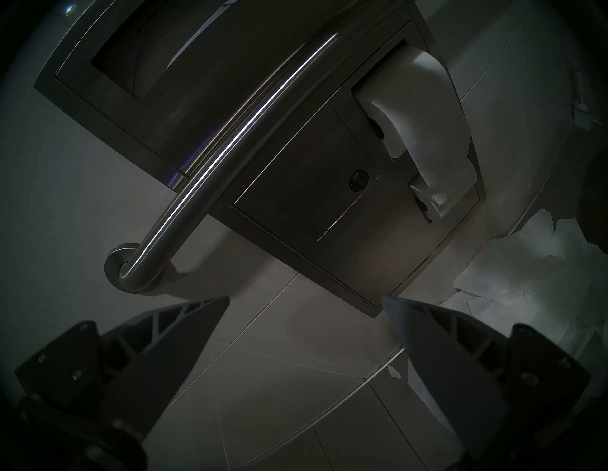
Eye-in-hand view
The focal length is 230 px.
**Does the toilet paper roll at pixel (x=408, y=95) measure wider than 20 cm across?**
no

